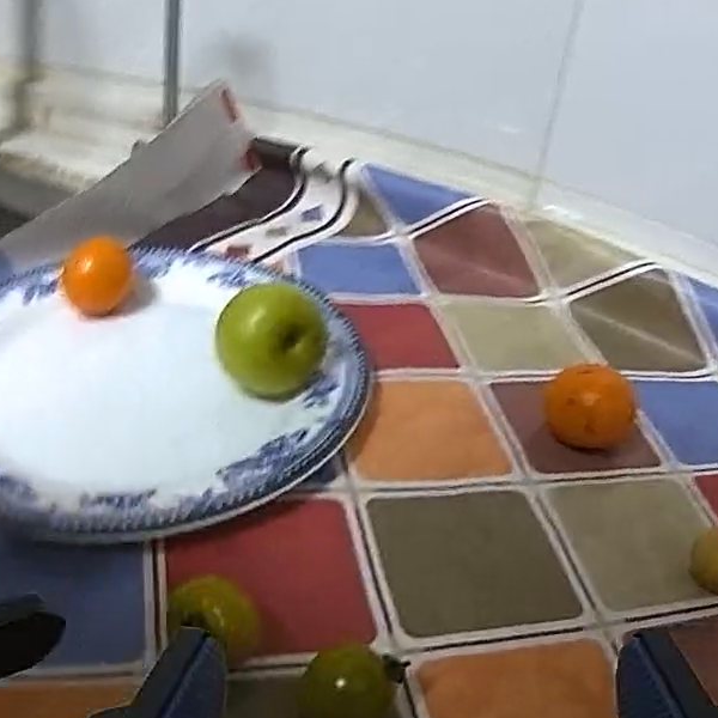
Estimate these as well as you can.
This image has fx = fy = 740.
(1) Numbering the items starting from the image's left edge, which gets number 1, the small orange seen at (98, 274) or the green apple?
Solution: The small orange
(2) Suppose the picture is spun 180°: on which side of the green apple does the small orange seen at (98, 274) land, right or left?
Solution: Right
